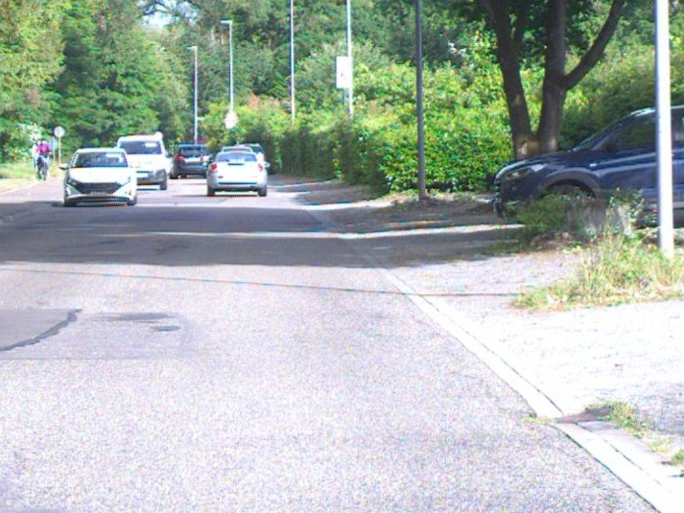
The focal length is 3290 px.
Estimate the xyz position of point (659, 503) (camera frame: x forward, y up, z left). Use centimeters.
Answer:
(1342, -100, -129)

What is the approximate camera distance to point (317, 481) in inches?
564

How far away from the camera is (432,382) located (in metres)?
19.9

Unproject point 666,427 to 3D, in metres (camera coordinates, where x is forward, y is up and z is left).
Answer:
(16.84, -0.86, -1.65)

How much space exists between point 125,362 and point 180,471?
22.7ft

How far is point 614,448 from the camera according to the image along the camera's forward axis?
1592 centimetres

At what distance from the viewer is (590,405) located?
18.6 meters

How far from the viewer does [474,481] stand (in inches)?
563

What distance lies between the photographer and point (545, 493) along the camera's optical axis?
547 inches

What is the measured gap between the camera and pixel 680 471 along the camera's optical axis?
1485 cm

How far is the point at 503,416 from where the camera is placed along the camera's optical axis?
17809 mm

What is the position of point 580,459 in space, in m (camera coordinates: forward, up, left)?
(15.30, -0.94, -1.11)

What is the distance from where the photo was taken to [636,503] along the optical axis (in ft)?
44.2
